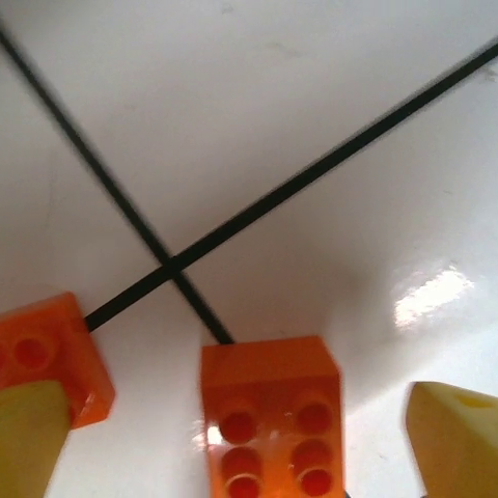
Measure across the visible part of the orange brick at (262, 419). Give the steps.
Real size ≈ 3.0 cm
Opposite edges: (205, 422), (340, 416)
Apparent size = √((340 - 205)² + (422 - 416)²) = 135 px
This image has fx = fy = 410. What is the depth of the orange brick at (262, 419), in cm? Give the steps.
Distance from the camera = focal length × real size / apparent size = 410 × 3.0 / 135 = 9.1 cm
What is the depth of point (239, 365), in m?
0.096
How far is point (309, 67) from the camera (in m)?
0.092
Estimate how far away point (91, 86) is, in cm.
9.1
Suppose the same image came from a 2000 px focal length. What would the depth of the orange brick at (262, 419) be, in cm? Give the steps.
Distance from the camera = focal length × real size / apparent size = 2000 × 3.0 / 135 = 44.4 cm
